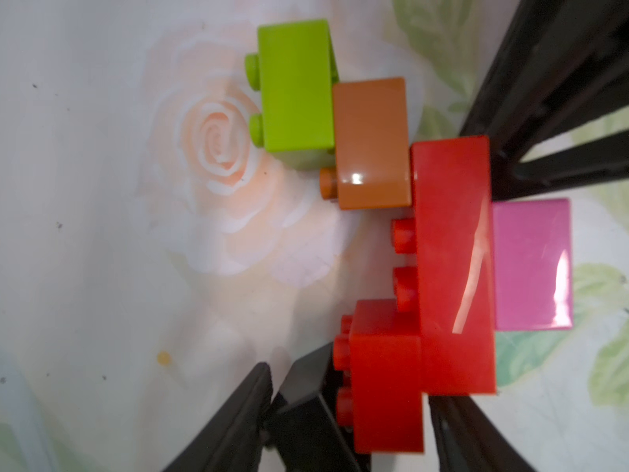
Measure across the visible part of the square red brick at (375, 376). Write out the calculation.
Physical span ≈ 1.9 cm
Endpoints: (350, 377), (420, 375)
Span in pixels = √((420 − 350)² + (377 − 375)²) = 70 px
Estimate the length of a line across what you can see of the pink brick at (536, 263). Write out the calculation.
Physical span ≈ 2.0 cm
Endpoints: (494, 265), (571, 263)
Span in pixels = √((571 − 494)² + (265 − 263)²) = 77 px
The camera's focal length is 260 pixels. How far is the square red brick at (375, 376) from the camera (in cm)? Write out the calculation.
Distance = focal length × physical span ÷ span in pixels = 260 × 1.9 ÷ 70 = 7.1 cm
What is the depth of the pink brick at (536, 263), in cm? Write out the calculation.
Distance = focal length × physical span ÷ span in pixels = 260 × 2.0 ÷ 77 = 6.8 cm
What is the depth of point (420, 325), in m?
0.07
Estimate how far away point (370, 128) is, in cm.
7.5
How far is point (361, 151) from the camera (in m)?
0.08
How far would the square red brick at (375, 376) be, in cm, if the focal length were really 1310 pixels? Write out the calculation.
Distance = focal length × physical span ÷ span in pixels = 1310 × 1.9 ÷ 70 = 35.6 cm
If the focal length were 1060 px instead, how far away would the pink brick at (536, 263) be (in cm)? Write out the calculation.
Distance = focal length × physical span ÷ span in pixels = 1060 × 2.0 ÷ 77 = 27.5 cm
